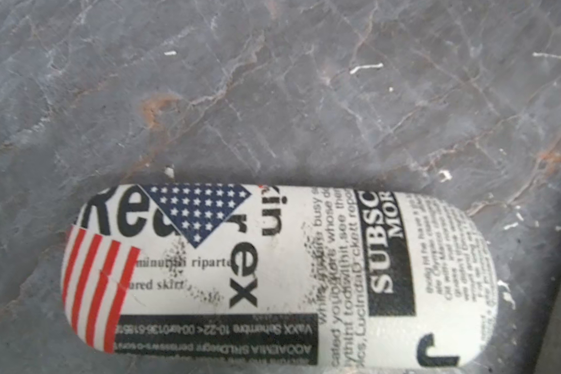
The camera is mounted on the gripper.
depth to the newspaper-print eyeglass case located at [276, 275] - 0.12 meters
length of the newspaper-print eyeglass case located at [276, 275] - 0.16 meters
